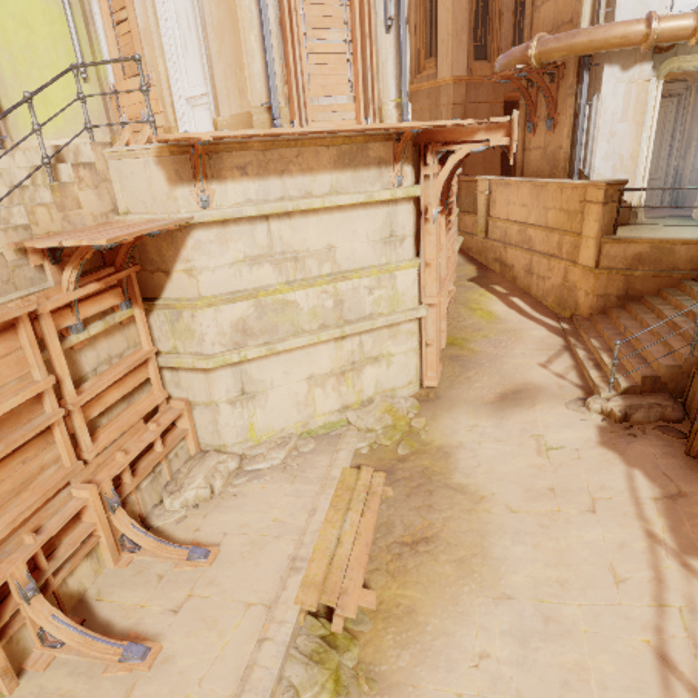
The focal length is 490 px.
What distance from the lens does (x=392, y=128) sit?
7804 millimetres

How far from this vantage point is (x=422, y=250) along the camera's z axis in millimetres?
9083

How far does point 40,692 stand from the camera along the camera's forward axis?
4.82m

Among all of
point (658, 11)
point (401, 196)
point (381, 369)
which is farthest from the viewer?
point (658, 11)

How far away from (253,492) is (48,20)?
1160 centimetres

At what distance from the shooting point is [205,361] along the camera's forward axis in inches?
301

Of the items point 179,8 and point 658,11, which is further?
point 658,11

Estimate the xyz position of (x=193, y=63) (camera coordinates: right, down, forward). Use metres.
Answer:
(-3.12, -5.70, 10.14)

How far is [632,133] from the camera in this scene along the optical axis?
38.2 ft

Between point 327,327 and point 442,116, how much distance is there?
49.4 feet

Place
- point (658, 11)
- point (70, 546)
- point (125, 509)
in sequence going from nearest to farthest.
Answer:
point (70, 546) → point (125, 509) → point (658, 11)

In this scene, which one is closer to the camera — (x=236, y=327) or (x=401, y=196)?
(x=236, y=327)

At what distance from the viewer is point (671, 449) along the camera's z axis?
7586 millimetres

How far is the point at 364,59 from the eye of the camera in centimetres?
979

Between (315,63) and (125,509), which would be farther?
(315,63)

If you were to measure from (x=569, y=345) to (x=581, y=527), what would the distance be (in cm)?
543

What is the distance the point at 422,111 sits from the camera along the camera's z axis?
21.2m

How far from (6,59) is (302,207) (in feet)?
28.9

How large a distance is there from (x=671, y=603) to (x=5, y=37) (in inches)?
627

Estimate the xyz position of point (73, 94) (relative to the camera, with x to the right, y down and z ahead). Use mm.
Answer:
(-6563, -6021, 11983)

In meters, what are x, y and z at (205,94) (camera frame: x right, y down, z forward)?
(-2.88, -5.09, 10.13)

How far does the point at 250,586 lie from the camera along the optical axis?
5.91 m

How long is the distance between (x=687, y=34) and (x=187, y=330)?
11644mm
